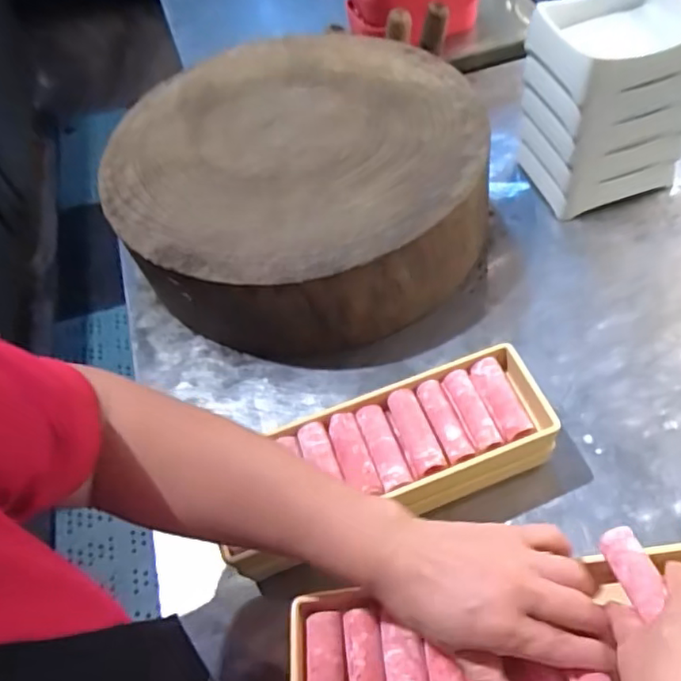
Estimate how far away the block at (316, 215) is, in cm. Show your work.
Endpoints: (100, 195), (489, 195)
Real size: about 43.8 cm
Apparent size = 489 - 100 = 389 px
Focal length: about 590 px
Depth = focal length * real size / apparent size = 590 * 43.8 / 389 = 66.4 cm
